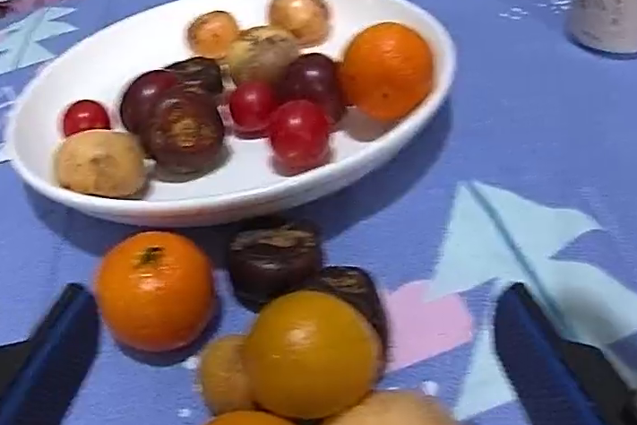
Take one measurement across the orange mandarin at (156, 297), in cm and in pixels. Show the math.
True size ≈ 4.4 cm
Endpoints: (146, 232), (166, 353)
Size in pixels = √((166 - 146)² + (353 - 232)²) = 123 px
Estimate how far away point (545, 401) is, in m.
0.08
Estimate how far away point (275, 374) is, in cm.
13.7
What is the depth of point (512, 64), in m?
0.34
